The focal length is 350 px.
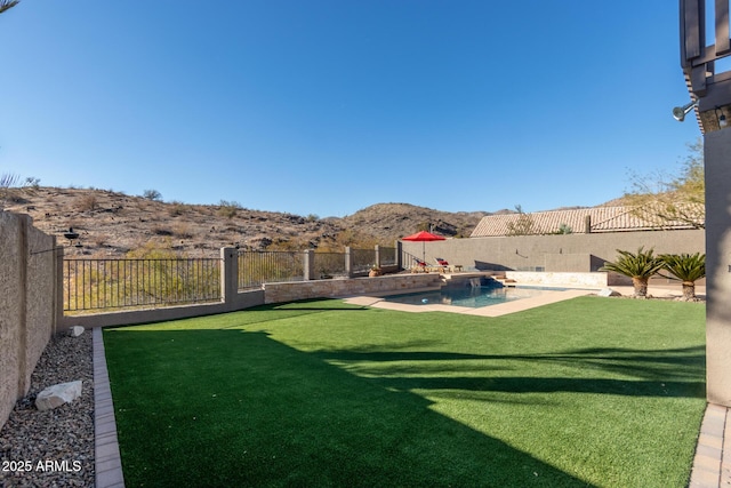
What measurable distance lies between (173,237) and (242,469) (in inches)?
961

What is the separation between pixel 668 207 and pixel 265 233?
25.2m

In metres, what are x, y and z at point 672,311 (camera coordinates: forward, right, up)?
(9.06, 7.88, -1.73)

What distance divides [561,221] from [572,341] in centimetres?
3250

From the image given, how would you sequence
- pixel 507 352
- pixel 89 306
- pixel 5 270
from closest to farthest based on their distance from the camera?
pixel 5 270
pixel 507 352
pixel 89 306

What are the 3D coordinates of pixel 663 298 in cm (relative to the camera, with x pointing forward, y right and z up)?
(1130, 952, -176)

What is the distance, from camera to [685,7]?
15.5ft

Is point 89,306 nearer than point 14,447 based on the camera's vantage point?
No

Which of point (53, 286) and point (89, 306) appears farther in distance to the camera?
point (89, 306)

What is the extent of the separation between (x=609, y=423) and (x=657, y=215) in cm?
1793

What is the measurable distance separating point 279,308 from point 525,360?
746cm

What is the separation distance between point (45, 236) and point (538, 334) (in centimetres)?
876

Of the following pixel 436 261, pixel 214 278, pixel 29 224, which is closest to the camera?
pixel 29 224

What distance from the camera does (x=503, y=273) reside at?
1936 centimetres

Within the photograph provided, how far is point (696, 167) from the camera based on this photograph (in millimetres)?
14078

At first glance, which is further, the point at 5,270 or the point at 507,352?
the point at 507,352

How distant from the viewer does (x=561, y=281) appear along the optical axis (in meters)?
16.6

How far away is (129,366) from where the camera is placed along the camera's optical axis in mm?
5105

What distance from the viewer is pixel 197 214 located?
31031mm

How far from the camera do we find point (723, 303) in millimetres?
3518

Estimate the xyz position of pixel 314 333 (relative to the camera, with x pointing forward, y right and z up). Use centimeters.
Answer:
(725, -104, -183)

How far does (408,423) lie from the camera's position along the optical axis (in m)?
3.16

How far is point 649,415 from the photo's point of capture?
3266 millimetres
